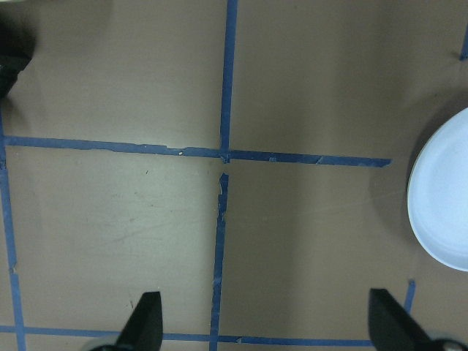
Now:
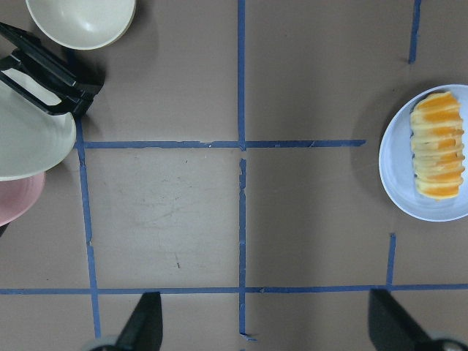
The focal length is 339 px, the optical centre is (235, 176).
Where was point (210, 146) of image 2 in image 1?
[180, 154]
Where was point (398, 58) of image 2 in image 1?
[447, 52]
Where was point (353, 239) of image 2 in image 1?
[361, 284]
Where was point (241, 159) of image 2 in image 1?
[222, 174]
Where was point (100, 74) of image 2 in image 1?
[28, 41]
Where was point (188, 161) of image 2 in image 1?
[149, 172]
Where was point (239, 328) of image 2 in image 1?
out of view
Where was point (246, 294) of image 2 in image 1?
[219, 343]
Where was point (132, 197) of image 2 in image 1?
[72, 215]
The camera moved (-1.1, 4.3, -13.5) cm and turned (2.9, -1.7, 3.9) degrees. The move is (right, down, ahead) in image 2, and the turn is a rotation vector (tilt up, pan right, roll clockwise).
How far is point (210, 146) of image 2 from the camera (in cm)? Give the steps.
Same point in image 1: (180, 154)
Lens distortion: small
With the camera's turn undone = (180, 154) rotated by (-2.9, 1.7, -3.9) degrees = (190, 175)
Shift in y = 175 - 146 = 29 px
Pixels from centre = 175 - 176 = -1 px
Depth = (focal length * move down - pixels from centre * move ahead) / shift = (339 * 4.3 - (-1) * (-13.5)) / 29 = (1457.7 - 13.5) / 29 = 1444.2 / 29 = 49.8 cm
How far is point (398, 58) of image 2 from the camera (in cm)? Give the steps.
Same point in image 1: (447, 52)
Lens distortion: small
With the camera's turn undone = (447, 52) rotated by (-2.9, 1.7, -3.9) degrees = (449, 55)
Shift in x = 449 - 398 = 51 px
Pixels from centre = 449 - 235 = 214 px
Depth = (focal length * move right - pixels from centre * move ahead) / shift = (339 * (-1.1) - 214 * (-13.5)) / 51 = (-372.9 - (-2889)) / 51 = 2516.1 / 51 = 49.3 cm
